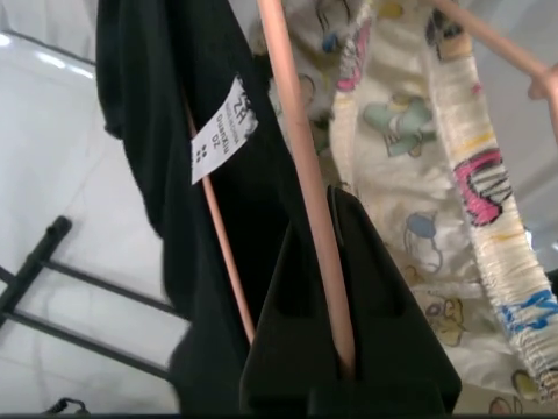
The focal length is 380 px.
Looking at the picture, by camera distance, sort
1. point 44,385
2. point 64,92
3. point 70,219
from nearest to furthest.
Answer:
point 44,385, point 70,219, point 64,92

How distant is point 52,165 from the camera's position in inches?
45.02

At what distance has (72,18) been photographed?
3.753 ft

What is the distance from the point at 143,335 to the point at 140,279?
151 mm

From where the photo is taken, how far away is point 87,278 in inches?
40.49

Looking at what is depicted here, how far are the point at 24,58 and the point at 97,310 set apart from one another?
893mm

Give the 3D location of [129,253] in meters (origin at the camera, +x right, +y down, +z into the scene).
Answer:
(-0.420, 0.123, 1.079)

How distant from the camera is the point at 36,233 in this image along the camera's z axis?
41.49 inches

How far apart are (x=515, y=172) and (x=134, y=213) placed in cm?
118.5

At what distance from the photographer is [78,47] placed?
124.8 cm

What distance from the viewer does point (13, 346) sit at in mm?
931

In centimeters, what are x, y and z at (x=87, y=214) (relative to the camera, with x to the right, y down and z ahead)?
(-54.9, 1.5, 110.2)

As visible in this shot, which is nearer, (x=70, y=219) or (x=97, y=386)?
(x=97, y=386)

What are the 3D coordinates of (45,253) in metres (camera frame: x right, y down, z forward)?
(-0.621, 0.117, 1.024)

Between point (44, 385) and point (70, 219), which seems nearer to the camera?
point (44, 385)

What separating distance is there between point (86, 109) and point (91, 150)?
0.156m

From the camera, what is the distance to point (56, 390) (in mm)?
910

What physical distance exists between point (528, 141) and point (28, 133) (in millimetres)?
1490

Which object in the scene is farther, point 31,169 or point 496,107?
point 31,169

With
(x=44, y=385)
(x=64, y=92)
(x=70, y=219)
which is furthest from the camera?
(x=64, y=92)

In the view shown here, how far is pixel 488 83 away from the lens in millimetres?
917

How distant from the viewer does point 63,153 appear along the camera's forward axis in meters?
1.165

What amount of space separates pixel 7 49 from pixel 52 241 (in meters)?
0.726
